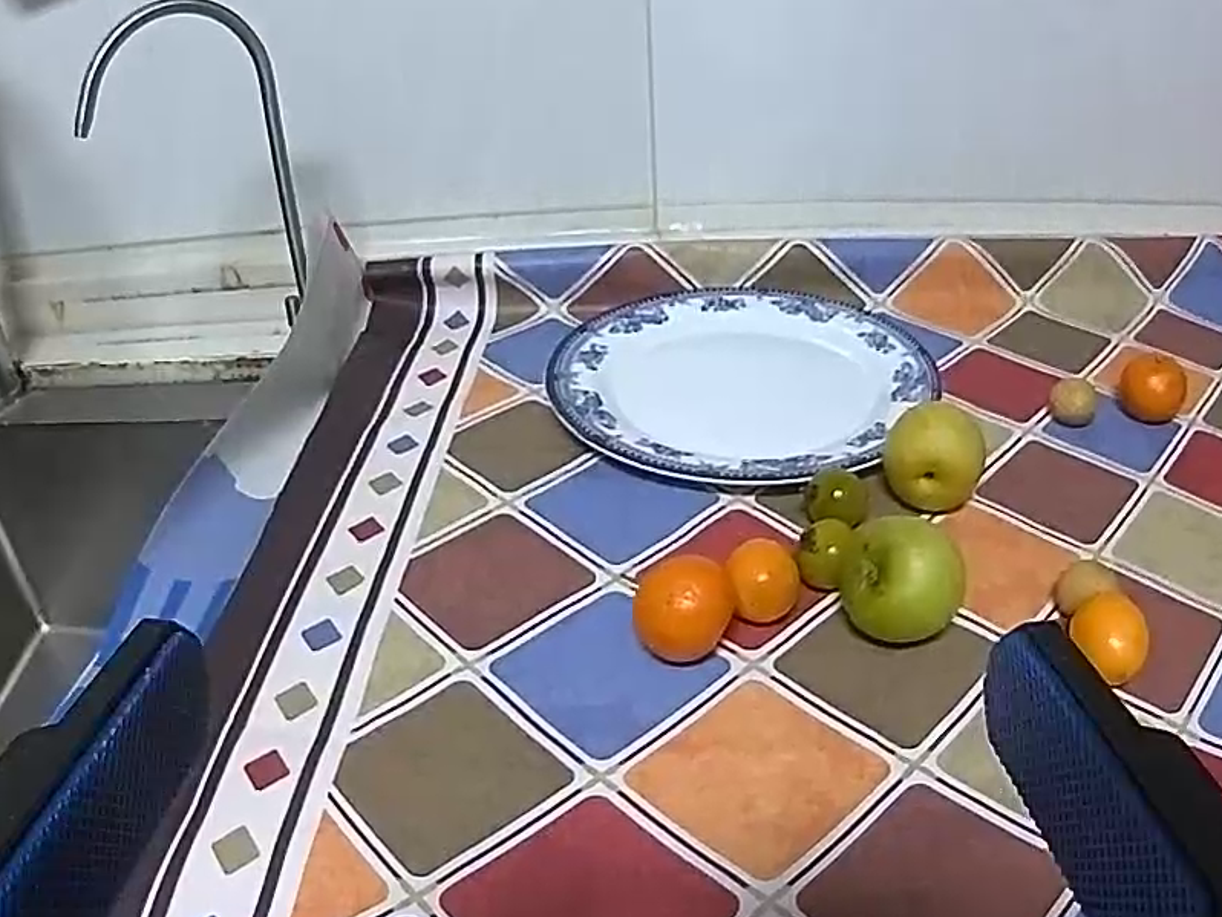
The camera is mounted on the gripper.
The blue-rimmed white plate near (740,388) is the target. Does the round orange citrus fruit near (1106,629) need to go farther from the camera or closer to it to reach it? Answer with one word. farther
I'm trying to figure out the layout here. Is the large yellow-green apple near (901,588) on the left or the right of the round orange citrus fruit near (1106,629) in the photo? left
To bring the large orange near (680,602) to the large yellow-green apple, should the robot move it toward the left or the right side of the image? right
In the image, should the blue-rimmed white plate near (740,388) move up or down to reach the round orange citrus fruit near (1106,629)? down
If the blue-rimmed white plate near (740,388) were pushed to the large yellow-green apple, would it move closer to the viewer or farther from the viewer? closer
